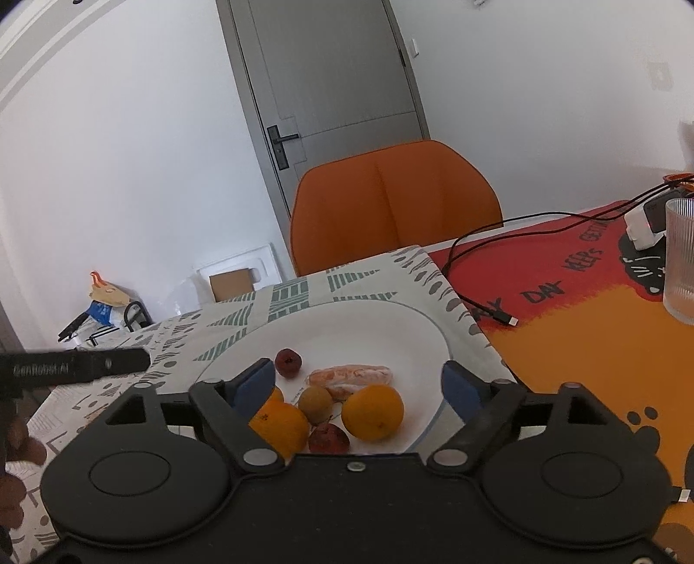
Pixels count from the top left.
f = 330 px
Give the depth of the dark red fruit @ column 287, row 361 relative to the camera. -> Approximately 10 inches
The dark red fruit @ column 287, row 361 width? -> Approximately 1 inch
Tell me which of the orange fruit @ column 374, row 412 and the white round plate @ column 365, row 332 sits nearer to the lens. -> The orange fruit
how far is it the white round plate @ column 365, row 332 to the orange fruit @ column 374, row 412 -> Approximately 4 inches
